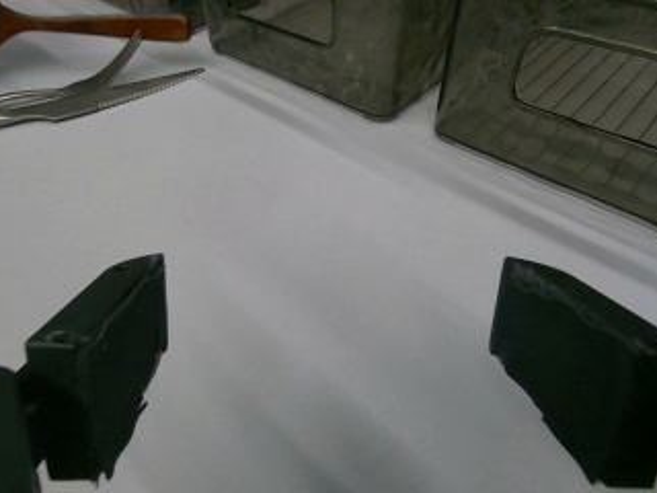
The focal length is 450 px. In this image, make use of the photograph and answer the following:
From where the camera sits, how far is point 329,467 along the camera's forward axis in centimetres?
12.8

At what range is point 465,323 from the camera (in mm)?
159

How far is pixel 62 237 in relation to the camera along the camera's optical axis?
0.615 ft

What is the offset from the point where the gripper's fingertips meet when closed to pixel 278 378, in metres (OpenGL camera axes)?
(-0.014, -0.037, -0.033)

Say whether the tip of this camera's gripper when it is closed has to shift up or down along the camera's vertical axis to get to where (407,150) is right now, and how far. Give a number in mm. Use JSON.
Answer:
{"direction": "up", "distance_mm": 53}

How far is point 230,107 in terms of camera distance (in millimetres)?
252

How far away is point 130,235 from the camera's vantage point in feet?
0.617

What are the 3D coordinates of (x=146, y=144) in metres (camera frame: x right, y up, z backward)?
(-0.098, 0.055, -0.231)

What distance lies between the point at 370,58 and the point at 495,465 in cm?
17.7

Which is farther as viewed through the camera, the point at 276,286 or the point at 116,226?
the point at 116,226

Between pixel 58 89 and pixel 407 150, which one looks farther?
pixel 58 89

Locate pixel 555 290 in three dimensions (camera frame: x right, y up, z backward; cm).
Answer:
(3.9, -0.8, -8.1)

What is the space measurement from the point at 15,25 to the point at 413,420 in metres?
0.308

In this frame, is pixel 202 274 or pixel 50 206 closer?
pixel 202 274

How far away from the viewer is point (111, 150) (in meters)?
0.228

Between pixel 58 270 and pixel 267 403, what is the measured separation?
0.352ft

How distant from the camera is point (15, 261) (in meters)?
0.178

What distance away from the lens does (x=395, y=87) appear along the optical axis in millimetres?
227

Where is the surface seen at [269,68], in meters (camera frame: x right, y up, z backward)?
(-0.036, 0.108, -0.269)

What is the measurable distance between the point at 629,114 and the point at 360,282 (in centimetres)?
17.4

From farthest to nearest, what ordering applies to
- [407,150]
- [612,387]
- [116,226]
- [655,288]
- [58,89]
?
[58,89] > [407,150] > [116,226] > [655,288] > [612,387]

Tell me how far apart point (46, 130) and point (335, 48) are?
170 millimetres

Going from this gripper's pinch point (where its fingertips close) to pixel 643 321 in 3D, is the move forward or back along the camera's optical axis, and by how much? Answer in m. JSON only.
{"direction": "back", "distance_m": 0.041}

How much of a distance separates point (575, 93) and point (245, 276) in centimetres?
20.5

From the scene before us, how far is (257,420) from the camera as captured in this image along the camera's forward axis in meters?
0.136

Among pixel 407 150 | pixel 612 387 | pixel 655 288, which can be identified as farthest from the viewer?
pixel 407 150

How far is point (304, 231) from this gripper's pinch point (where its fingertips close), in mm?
77
